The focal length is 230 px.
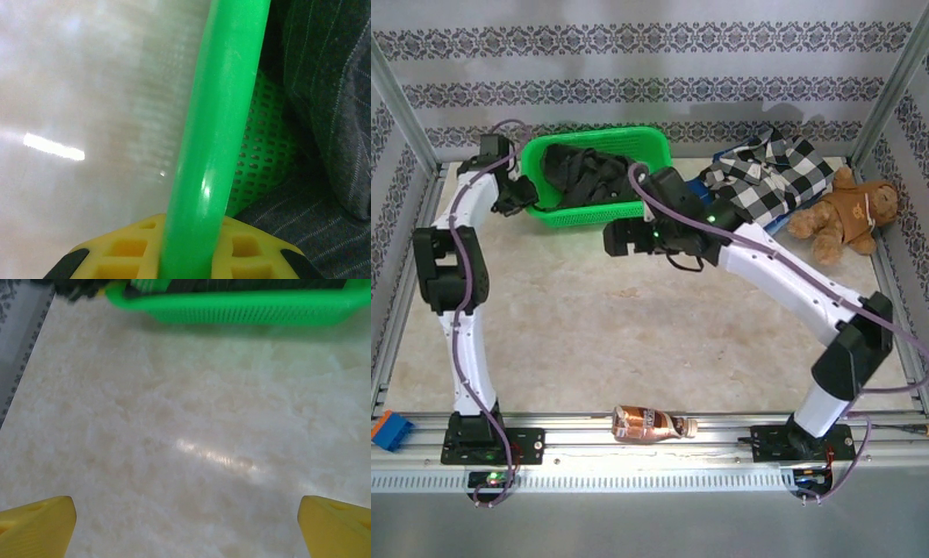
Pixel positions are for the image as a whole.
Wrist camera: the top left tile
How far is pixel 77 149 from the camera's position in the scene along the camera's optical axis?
0.456ft

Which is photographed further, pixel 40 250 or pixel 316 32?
pixel 40 250

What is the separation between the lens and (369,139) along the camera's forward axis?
0.339ft

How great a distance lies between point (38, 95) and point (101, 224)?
88mm

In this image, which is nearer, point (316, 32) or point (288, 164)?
point (316, 32)

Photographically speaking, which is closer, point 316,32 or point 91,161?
point 316,32

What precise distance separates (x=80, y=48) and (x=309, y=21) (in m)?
0.12

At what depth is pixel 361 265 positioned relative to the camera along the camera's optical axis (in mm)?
110

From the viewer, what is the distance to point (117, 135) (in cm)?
14.6

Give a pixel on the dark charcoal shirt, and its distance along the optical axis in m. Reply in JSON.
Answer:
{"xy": [325, 116], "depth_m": 0.095}

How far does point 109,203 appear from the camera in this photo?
0.15 m

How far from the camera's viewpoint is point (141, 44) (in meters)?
0.15

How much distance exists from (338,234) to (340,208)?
0.01 m

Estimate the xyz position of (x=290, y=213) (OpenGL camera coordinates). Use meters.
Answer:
(0.058, -0.038, -0.121)

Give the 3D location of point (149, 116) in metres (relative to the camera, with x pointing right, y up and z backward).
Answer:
(-0.021, 0.016, -0.151)

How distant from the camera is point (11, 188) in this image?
5.09 inches

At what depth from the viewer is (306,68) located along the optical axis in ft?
0.33

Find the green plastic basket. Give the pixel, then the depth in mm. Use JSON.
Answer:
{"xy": [261, 151], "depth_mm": 154}

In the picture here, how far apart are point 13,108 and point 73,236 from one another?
8.4 centimetres
